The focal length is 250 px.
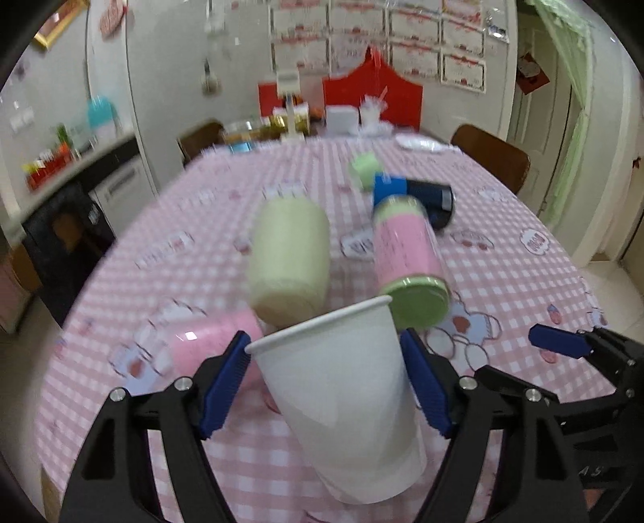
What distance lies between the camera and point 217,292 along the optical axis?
25.5 centimetres

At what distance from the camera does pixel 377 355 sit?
87 mm

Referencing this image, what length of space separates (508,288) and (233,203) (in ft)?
1.436

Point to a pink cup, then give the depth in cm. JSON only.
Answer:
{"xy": [209, 341], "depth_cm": 14.8}

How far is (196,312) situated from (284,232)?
12.9cm

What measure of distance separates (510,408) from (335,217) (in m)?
0.323

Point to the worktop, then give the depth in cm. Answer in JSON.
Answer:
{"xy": [523, 262], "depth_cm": 27.6}

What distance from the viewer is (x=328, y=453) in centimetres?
8.2

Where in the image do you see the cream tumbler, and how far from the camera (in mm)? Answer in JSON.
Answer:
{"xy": [287, 262], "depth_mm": 190}

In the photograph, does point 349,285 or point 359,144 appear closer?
point 349,285

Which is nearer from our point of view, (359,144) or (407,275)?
(407,275)

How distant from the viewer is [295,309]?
7.60 inches

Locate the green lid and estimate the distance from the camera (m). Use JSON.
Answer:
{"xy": [420, 303], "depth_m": 0.184}

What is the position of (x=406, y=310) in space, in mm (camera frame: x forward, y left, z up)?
(191, -66, -33)

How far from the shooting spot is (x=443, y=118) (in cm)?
101.7

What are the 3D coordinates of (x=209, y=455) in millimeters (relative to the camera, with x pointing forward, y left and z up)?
(133, 88, -141)

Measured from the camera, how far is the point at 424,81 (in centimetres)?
88.6

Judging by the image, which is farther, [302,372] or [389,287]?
[389,287]

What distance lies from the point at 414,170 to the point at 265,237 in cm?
42.9

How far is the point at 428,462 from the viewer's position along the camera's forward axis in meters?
0.127

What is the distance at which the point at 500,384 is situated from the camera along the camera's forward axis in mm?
93
